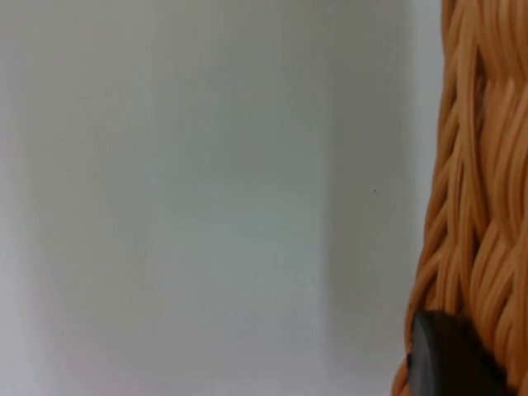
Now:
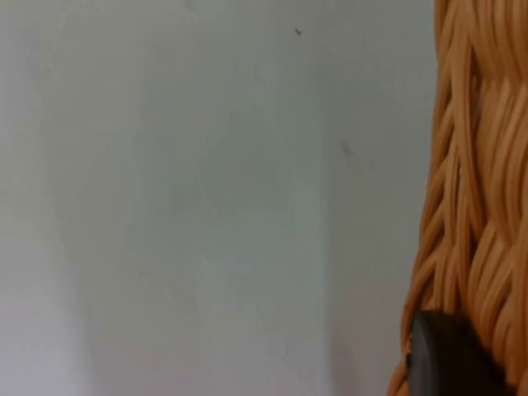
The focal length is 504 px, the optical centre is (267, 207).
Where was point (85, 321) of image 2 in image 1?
[234, 136]
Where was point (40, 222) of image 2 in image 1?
[211, 47]
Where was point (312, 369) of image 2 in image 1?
[391, 219]
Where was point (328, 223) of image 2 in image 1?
[421, 100]
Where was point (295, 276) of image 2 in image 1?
[389, 139]
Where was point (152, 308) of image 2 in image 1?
[281, 139]
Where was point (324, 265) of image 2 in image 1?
[413, 134]
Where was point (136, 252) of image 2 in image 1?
[275, 89]
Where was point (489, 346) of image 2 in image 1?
on the gripper
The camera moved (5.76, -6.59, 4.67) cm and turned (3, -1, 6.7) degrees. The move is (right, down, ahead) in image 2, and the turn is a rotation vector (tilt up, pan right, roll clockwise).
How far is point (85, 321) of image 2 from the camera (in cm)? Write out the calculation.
In image 1: (234, 136)
Lens distortion: small
With the camera's turn undone = (234, 136) rotated by (-3, 1, -6.7) degrees = (237, 167)
Shift in y = 167 - 321 = -154 px
Pixels from centre = 167 - 207 = -40 px
Depth = (focal length * move down - pixels from centre * move ahead) / shift = (504 * (-6.59) - (-40) * 4.67) / (-154) = (-3321.36 - (-186.8)) / (-154) = -3134.56 / (-154) = 20.4 cm
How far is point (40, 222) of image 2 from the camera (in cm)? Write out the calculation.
In image 1: (211, 47)
Lens distortion: small
With the camera's turn undone = (211, 47) rotated by (-3, 1, -6.7) degrees = (204, 83)
Shift in x = 204 - 40 = 164 px
Pixels from centre = 204 - 267 = -63 px
Depth = (focal length * move right - pixels from centre * move ahead) / shift = (504 * 5.76 - (-63) * 4.67) / 164 = (2903.04 - (-294.21)) / 164 = 3197.25 / 164 = 19.5 cm
